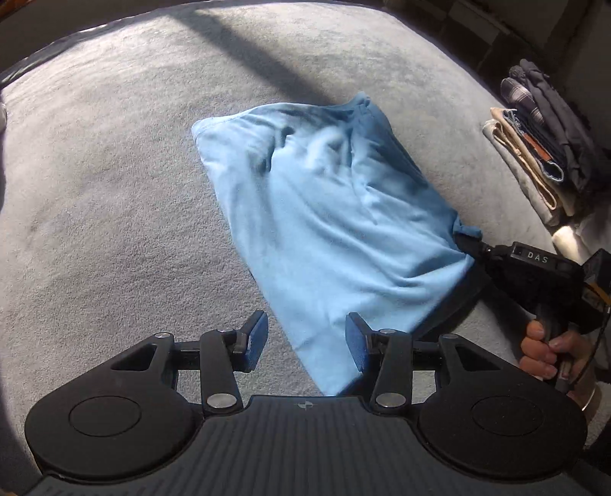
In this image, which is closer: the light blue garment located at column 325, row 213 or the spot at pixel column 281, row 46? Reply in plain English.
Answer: Between the light blue garment located at column 325, row 213 and the spot at pixel column 281, row 46, the one more in the foreground is the light blue garment located at column 325, row 213.
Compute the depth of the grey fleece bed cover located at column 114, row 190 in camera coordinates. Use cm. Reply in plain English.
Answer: Looking through the camera, the grey fleece bed cover located at column 114, row 190 is about 24.1 cm away.
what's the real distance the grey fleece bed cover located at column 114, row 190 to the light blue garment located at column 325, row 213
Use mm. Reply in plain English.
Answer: A string stretched from the grey fleece bed cover located at column 114, row 190 to the light blue garment located at column 325, row 213 would measure 217 mm.
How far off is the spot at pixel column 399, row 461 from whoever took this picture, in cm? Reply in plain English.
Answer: In this image, the depth of the spot at pixel column 399, row 461 is roughly 4.0 cm.
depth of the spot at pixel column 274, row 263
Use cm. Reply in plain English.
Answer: The camera is separated from the spot at pixel column 274, row 263 by 23.5 cm.
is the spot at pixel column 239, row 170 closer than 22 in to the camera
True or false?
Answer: True.
